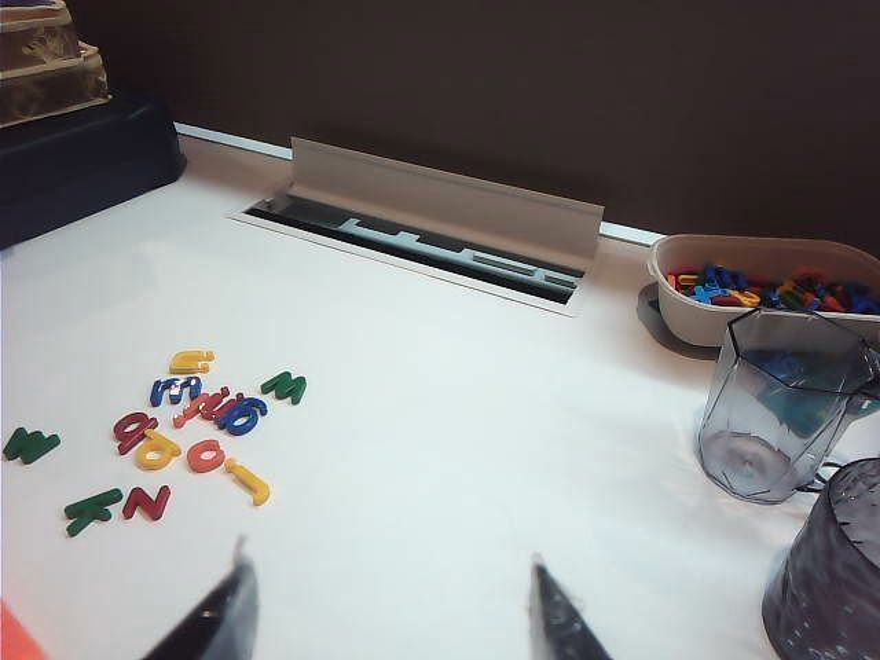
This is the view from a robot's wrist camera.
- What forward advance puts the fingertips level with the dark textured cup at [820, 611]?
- about 11.9 centimetres
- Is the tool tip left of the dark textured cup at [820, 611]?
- yes
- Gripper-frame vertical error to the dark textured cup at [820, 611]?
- down by 18.0 centimetres
